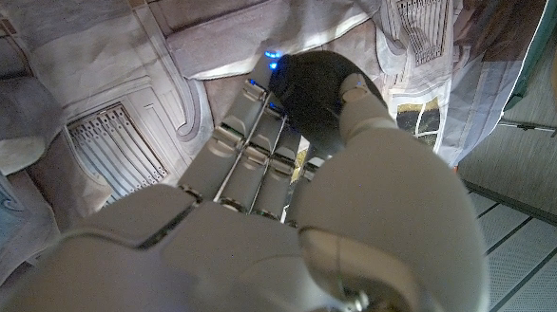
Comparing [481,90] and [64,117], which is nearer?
[64,117]

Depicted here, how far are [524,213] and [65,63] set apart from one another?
2384 millimetres

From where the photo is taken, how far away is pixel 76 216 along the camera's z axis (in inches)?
17.38

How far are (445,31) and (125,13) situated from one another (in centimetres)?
84.5

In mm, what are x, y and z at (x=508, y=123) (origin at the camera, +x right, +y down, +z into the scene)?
(1643, -211, 1487)

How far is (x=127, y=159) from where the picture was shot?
1.389 feet

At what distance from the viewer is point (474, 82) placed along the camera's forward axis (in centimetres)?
83.2

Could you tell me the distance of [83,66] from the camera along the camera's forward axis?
1.193 feet

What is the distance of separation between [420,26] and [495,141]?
1.536m

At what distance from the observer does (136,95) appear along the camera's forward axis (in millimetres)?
396

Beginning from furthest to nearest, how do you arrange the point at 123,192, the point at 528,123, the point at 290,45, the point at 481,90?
the point at 528,123, the point at 481,90, the point at 290,45, the point at 123,192

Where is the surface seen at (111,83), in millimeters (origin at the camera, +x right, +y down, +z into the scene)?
(-289, -115, 380)

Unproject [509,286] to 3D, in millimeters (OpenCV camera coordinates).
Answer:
(1256, 659, 1100)

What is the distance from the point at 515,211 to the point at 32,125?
241.7 centimetres

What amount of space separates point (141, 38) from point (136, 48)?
1.8 centimetres

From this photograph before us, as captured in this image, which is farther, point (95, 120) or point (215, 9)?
point (215, 9)

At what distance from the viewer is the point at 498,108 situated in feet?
2.681

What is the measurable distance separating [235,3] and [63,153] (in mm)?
414

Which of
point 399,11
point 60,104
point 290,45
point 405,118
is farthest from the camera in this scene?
point 405,118

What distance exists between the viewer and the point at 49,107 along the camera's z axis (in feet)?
1.230

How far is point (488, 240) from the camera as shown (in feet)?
4.327

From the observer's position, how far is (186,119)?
0.481 meters

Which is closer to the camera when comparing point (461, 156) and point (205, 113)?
point (205, 113)
